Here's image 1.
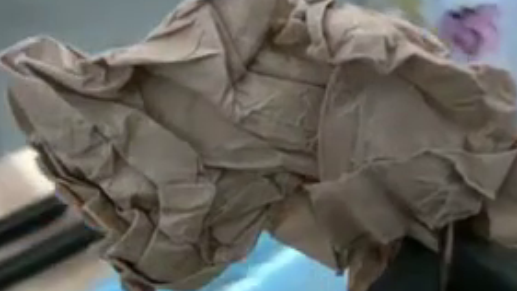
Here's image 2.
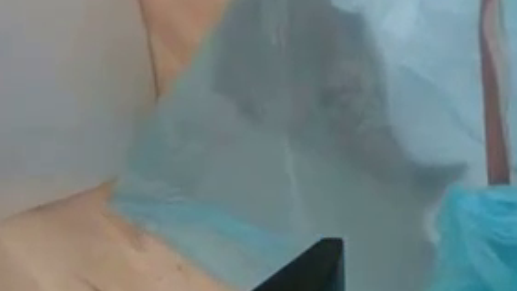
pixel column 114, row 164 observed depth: 31.8cm
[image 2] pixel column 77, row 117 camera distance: 32.5cm
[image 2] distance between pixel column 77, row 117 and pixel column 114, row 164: 3.2cm
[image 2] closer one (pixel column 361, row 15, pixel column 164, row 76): pixel column 361, row 15
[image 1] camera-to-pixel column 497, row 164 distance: 9.6cm
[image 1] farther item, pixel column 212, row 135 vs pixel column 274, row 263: pixel column 274, row 263
